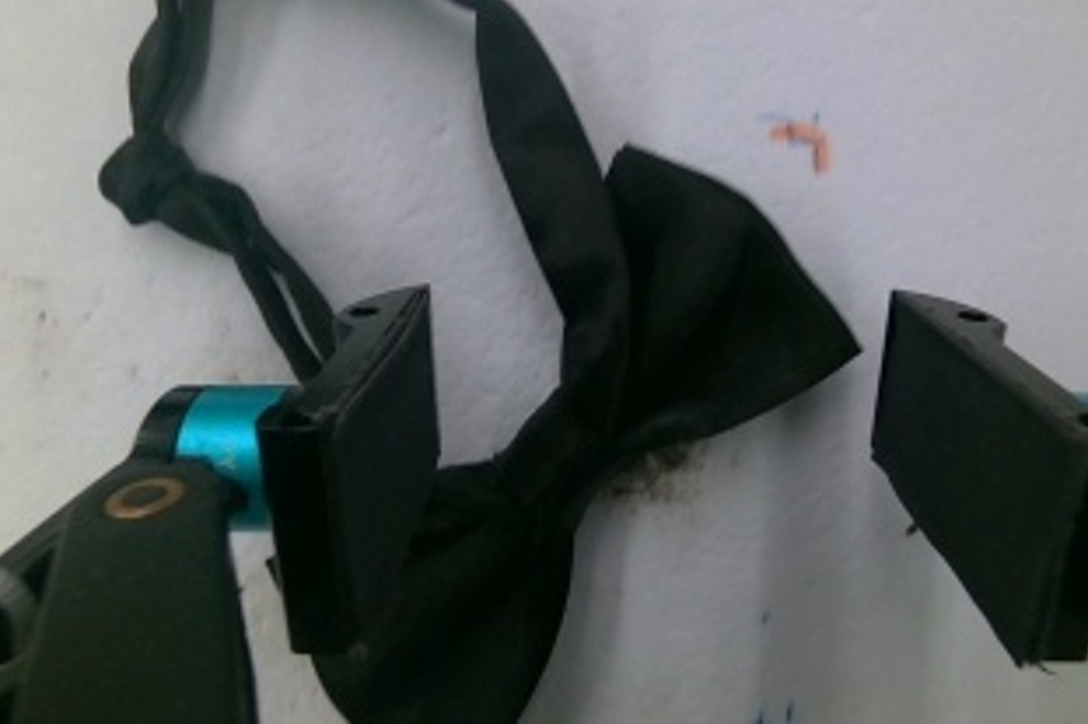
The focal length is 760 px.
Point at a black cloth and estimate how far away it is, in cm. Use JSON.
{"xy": [704, 330], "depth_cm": 11.4}
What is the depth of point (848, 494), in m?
0.122
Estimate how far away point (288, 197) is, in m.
0.137
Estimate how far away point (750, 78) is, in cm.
12.8
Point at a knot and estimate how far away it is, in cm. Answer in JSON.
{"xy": [148, 166], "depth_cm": 12.7}
